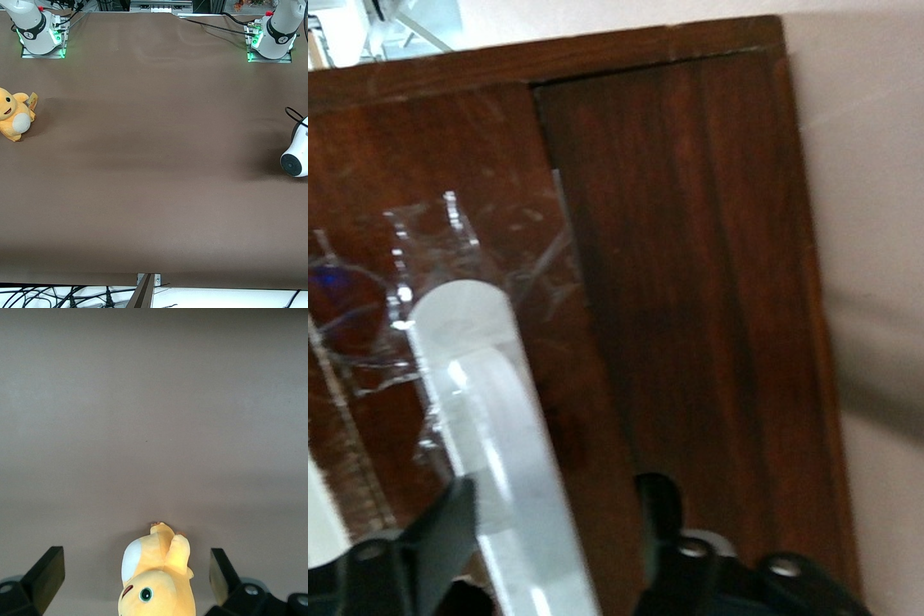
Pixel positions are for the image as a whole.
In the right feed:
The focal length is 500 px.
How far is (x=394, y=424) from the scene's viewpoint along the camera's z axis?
0.14 metres

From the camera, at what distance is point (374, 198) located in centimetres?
13.8

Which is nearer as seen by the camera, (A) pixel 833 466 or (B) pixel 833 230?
(B) pixel 833 230

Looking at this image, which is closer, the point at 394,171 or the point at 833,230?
the point at 394,171

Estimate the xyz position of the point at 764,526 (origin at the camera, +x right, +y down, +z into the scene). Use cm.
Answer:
(6.9, 10.3, 23.6)

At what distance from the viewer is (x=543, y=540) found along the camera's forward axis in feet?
0.46

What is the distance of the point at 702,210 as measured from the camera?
0.20 meters

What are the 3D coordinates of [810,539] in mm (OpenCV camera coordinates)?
(98, 117, 254)

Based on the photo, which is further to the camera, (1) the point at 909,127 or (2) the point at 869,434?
(2) the point at 869,434

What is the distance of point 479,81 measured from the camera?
147 millimetres

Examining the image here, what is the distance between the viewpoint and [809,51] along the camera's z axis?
0.652 feet

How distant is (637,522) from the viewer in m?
0.19

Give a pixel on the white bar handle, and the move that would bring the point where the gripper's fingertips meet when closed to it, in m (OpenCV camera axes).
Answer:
(489, 387), offset (-0.013, -0.033, -0.028)

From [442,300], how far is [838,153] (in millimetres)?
163

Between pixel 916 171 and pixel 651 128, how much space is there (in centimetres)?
9.3

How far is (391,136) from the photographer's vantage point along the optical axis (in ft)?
0.45

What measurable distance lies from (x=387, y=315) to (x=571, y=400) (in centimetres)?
6.7

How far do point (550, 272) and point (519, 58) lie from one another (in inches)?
2.62
